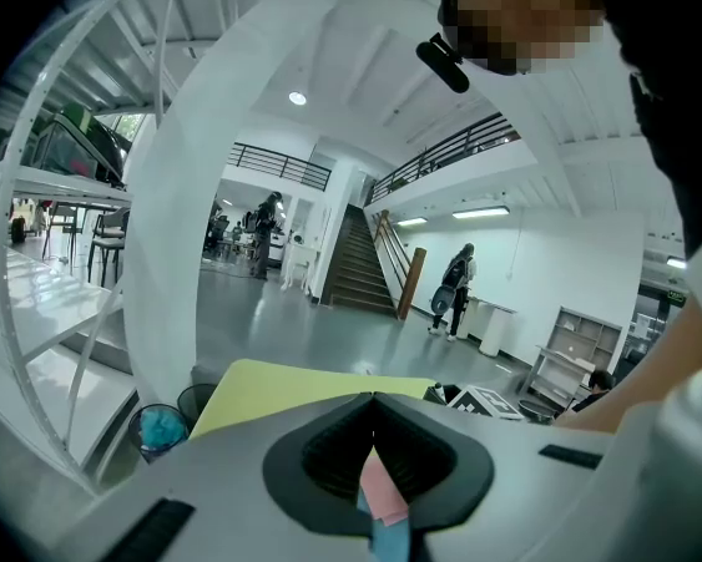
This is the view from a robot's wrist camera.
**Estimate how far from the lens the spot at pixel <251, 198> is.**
Estimated at 5.79 m.

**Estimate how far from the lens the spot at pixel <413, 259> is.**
Estimated at 2.96 m.

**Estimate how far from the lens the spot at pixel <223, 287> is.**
Estimated at 2.16 m.

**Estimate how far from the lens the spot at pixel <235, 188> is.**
Estimated at 5.54 m.

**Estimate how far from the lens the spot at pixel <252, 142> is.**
Estimated at 5.20 m.

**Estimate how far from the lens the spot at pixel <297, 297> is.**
Estimated at 2.64 m.

